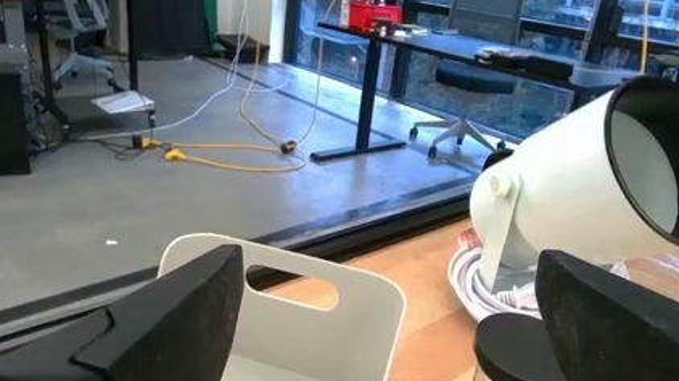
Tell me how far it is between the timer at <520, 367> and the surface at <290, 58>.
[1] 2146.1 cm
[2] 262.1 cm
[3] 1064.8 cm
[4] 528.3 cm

4

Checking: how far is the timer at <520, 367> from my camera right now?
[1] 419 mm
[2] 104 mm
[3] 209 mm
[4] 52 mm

3

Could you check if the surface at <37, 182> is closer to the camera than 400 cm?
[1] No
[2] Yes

2

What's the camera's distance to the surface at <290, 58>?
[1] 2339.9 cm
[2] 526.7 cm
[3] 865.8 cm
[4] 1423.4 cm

2

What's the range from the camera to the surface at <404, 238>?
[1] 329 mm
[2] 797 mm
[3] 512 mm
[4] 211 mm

3

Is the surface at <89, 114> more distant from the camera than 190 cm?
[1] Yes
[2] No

1

